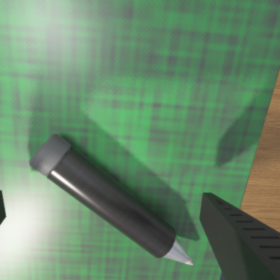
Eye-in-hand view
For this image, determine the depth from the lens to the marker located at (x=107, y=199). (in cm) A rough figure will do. Looks like 9 cm.
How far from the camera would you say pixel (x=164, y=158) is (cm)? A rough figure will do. Pixel (x=164, y=158) sits about 11 cm away.
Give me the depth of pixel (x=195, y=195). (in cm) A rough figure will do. 12 cm, roughly.
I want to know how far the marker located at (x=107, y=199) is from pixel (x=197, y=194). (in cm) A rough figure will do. The distance is about 5 cm.
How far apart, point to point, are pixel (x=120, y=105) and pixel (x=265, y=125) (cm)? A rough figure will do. Somewhere around 111 cm.
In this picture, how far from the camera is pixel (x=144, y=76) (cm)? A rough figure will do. 10 cm or so.
